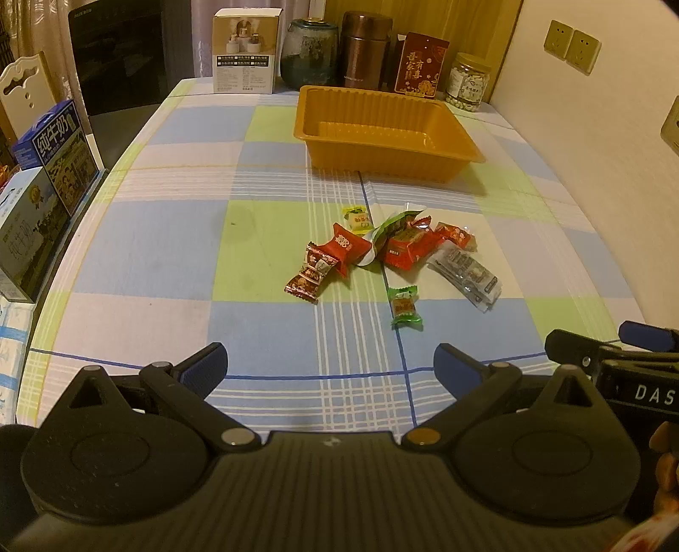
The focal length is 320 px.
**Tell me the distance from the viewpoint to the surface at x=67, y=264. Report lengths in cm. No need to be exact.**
about 28 cm

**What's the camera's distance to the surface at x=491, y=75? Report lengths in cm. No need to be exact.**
about 69 cm

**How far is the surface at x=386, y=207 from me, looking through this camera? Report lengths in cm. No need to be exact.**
about 40 cm

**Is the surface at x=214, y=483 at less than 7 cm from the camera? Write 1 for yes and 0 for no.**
1

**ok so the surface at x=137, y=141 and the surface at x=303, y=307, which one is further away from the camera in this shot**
the surface at x=137, y=141

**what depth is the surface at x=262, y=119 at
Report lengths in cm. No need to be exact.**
about 52 cm

